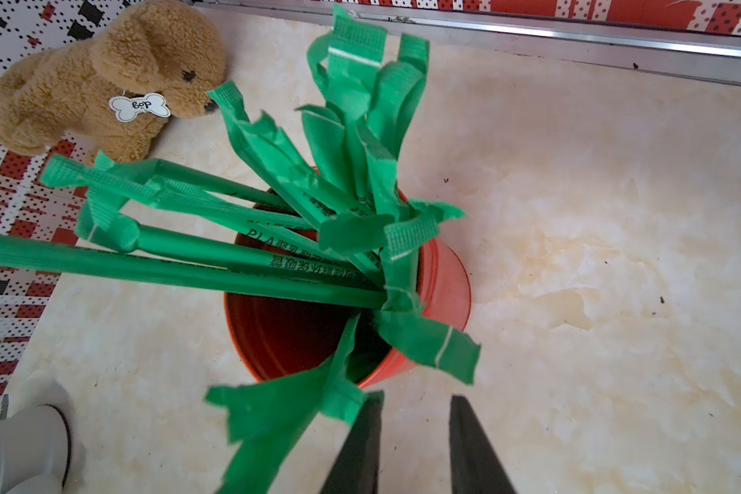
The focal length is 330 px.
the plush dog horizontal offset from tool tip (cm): left: 28.5
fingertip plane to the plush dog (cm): 27.9
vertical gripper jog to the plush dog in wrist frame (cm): up: 7.6
